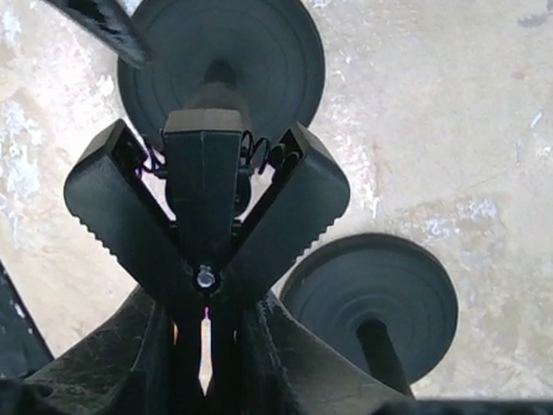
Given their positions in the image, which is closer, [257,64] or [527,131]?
[257,64]

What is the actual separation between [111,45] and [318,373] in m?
0.07

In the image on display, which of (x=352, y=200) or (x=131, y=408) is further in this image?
(x=352, y=200)

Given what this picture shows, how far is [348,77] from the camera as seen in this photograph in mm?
325

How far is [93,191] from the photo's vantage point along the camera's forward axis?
0.10 meters

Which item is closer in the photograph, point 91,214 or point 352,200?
point 91,214

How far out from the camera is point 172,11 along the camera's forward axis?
0.976 ft

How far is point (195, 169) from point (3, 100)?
255 millimetres

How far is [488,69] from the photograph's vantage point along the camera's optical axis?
1.082 ft

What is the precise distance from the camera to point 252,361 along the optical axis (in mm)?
99

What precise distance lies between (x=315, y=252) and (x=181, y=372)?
0.817 feet

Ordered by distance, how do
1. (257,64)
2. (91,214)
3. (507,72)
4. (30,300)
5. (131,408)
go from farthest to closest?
(30,300) → (507,72) → (257,64) → (91,214) → (131,408)

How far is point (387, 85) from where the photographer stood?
32.9 cm

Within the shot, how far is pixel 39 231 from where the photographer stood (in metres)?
0.34

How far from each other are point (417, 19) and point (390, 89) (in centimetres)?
3.8

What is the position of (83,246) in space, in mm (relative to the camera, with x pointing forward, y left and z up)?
(350, 119, -24)

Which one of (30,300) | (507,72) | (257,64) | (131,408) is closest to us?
(131,408)

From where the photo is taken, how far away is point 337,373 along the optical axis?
8.5 centimetres

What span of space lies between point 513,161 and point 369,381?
0.973ft

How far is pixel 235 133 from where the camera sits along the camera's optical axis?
0.10 m

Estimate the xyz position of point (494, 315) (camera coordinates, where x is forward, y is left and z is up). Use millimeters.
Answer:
(386, -136, -68)

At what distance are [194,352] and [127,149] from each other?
4.2cm

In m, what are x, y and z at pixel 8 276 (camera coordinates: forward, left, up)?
(0.353, 0.168, -0.043)
